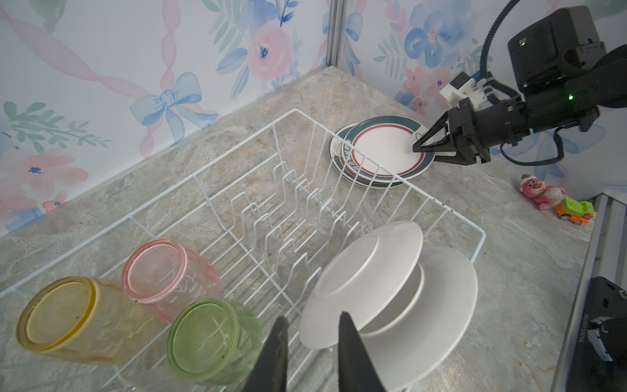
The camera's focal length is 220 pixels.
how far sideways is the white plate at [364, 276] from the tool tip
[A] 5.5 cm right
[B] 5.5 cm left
A
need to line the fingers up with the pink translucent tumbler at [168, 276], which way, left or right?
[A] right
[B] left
B
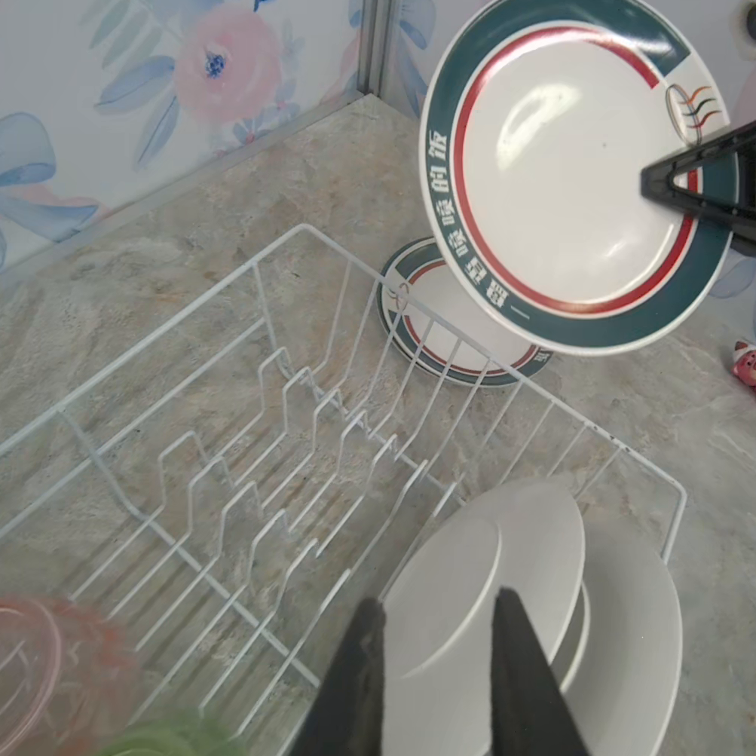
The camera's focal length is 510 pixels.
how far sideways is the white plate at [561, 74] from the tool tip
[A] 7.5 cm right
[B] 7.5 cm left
A
